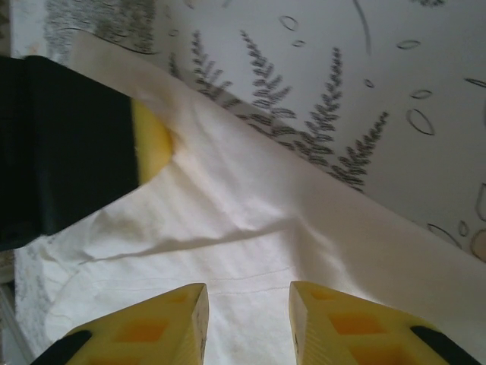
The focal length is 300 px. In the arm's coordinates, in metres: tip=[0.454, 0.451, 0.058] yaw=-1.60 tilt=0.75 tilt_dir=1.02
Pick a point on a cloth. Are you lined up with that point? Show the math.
Cloth: pixel (240, 217)
Where the gripper would land, going straight down: (300, 264)
Error right in the picture: about -0.030 m
Error up in the picture: about 0.015 m
Picture right, in the arm's axes = (cos(yaw), sin(yaw)) = (cos(-1.60), sin(-1.60)) = (-0.029, -1.000)
Picture up, in the arm's axes = (-sin(yaw), cos(yaw)) = (1.000, -0.029)
Move = error right * picture right + error up * picture up = -0.030 * (-0.029, -1.000) + 0.015 * (1.000, -0.029) = (0.016, 0.030) m
Target = tip + move = (0.454, 0.451) + (0.016, 0.030) = (0.470, 0.481) m
Length of the move = sqrt(0.016^2 + 0.030^2) = 0.034 m
Lined up (within 0.02 m)? 0.034 >= 0.02, so no
